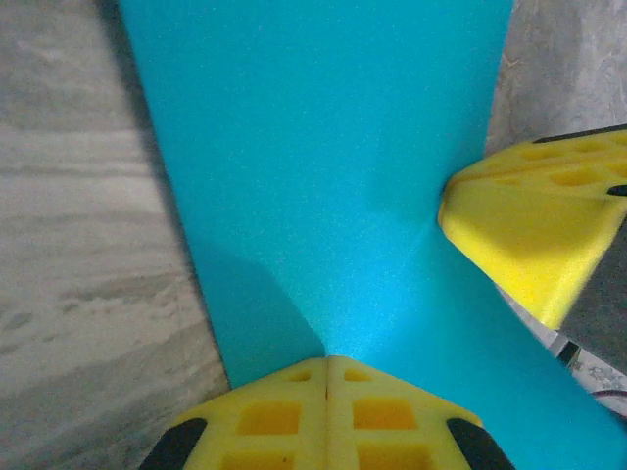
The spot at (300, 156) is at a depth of 0.067 meters.
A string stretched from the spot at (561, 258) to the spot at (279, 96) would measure 0.072 meters.
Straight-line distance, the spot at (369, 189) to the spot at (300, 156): 0.022 meters.
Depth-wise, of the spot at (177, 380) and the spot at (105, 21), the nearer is the spot at (105, 21).
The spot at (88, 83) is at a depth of 0.043 meters.
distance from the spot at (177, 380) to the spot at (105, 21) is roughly 0.053 meters
